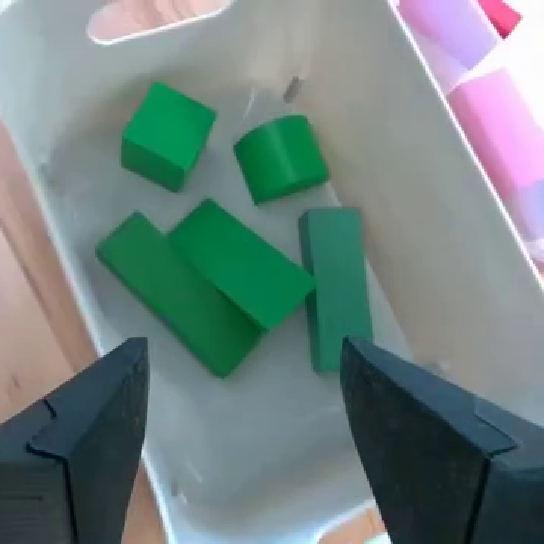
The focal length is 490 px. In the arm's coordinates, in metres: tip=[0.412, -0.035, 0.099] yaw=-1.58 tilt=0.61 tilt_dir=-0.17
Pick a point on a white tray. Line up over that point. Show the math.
White tray: pixel (497, 340)
Going straight down, the gripper lands at: (201, 374)
Error right in the image ≈ 0.105 m
Error up in the image ≈ 0.011 m
Image right, in the arm's axes = (cos(yaw), sin(yaw)) = (cos(-1.58), sin(-1.58)) = (-0.009, -1.000)
Image up, in the arm's axes = (-sin(yaw), cos(yaw)) = (1.000, -0.009)
Move = error right × image right + error up × image up = 0.105 × (-0.009, -1.000) + 0.011 × (1.000, -0.009) = (0.010, -0.105) m
Target = tip + move = (0.412, -0.035) + (0.010, -0.105) = (0.422, -0.140) m
Length of the move = √(0.010² + (-0.105)²) = 0.105 m
Lined up to begin with (within 0.02 m)? 0.105 ≥ 0.02, so no
